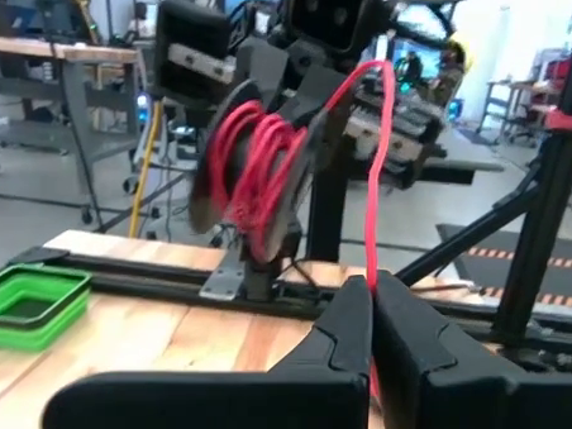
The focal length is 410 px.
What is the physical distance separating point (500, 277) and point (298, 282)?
201.8 cm

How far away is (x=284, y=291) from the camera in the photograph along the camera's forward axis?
618 millimetres

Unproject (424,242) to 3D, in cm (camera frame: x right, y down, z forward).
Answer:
(91.7, 18.4, 263.0)

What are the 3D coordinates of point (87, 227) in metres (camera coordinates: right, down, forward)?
(-1.146, 0.076, 2.521)

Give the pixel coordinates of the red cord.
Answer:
(375,181)

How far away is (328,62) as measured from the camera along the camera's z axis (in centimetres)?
25.1

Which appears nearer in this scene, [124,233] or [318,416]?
[318,416]

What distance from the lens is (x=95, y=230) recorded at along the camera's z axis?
247.8 cm

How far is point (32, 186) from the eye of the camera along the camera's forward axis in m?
3.040

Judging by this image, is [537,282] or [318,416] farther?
[537,282]

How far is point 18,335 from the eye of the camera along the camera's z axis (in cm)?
49.2

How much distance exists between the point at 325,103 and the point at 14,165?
153.56 inches

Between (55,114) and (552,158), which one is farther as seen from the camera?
(55,114)

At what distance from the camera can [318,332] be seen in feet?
0.231

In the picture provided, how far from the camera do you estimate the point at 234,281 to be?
0.635 metres

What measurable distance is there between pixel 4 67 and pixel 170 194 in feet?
5.295

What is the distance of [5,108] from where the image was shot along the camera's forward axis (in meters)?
3.402

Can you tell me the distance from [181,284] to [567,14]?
604.9 cm
